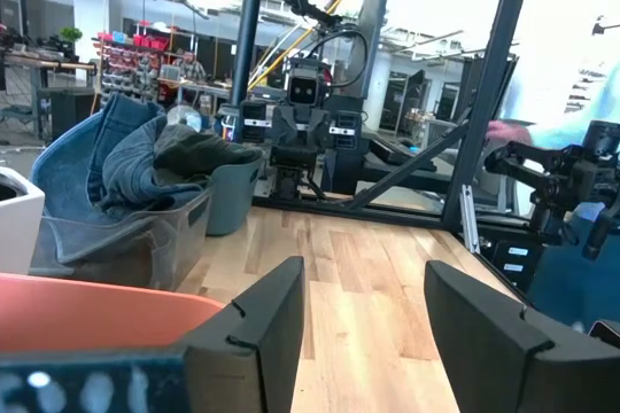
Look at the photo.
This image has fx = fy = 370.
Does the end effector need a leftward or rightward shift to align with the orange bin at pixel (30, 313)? left
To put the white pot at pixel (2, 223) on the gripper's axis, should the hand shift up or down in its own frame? down
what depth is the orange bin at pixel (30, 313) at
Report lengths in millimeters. 209 millimetres
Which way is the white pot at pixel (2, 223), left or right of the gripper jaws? left
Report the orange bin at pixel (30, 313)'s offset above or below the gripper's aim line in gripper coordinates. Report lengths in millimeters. 72 millimetres down
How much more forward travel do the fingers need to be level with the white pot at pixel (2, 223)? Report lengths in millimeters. 177 millimetres
